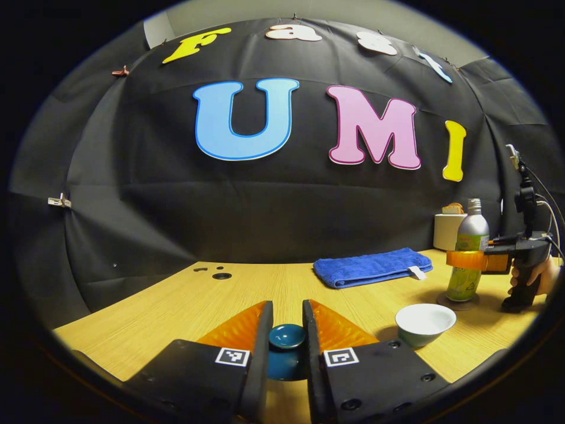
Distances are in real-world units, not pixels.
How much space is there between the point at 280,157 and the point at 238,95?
276 millimetres

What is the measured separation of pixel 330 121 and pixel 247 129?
0.254 m

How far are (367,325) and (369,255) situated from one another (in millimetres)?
408

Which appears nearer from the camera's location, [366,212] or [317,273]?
[317,273]

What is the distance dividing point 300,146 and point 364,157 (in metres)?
0.208

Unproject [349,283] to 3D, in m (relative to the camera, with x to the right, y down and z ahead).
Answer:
(0.157, 0.190, 0.398)

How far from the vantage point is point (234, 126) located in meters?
0.499

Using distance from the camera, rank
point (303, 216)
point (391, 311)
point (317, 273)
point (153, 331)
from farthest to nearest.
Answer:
point (303, 216), point (317, 273), point (391, 311), point (153, 331)

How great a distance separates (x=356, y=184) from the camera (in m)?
0.559

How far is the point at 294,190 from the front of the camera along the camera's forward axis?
558mm

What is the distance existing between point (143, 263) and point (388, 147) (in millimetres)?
988

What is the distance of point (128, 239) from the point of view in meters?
0.504

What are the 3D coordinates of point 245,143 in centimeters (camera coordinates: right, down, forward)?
(-10.9, -22.9, 51.3)

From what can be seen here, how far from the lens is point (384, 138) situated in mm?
521

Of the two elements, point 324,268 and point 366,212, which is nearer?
point 324,268

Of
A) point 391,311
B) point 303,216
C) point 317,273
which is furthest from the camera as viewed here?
point 303,216

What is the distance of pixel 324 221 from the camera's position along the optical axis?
58.5cm

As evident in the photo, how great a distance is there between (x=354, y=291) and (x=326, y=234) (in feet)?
0.857

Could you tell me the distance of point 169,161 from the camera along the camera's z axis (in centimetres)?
51.1

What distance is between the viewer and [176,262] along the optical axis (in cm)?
58.5

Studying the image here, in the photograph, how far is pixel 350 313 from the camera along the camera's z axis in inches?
10.52

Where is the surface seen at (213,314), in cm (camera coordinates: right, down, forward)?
(-11.9, 19.7, 26.3)
